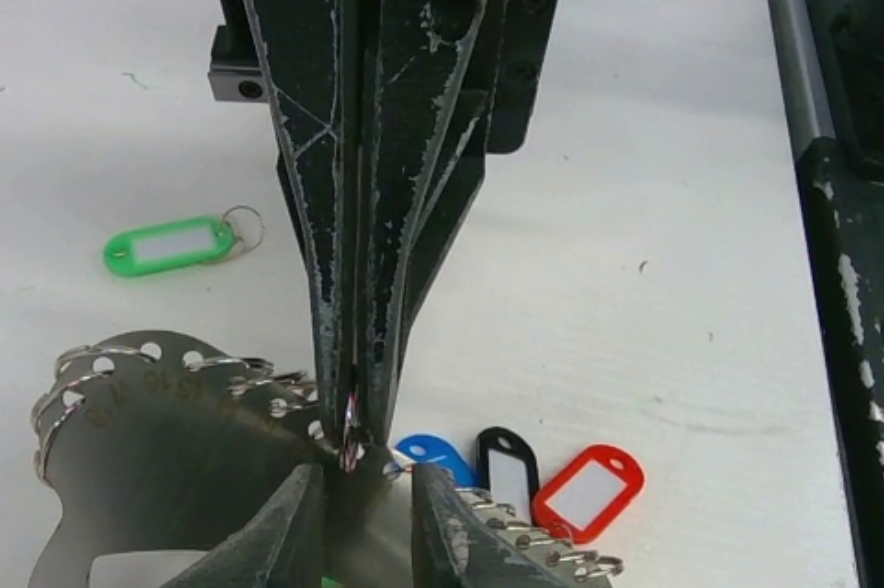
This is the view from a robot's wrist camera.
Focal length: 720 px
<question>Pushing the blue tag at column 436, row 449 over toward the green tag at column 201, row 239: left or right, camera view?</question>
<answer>left</answer>
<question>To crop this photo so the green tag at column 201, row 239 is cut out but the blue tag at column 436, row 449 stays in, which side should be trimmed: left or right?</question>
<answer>left</answer>
